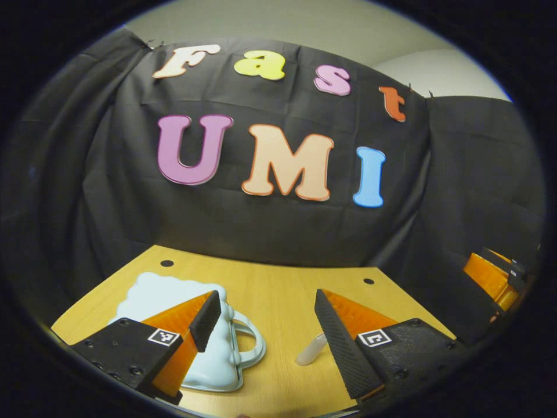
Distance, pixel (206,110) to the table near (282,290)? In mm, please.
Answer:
810
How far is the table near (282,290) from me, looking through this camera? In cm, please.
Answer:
58.9
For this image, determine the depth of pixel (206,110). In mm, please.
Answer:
584
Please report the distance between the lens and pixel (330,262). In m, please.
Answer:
0.791
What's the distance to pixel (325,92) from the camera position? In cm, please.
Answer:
64.3
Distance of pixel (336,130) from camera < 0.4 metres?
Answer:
nope
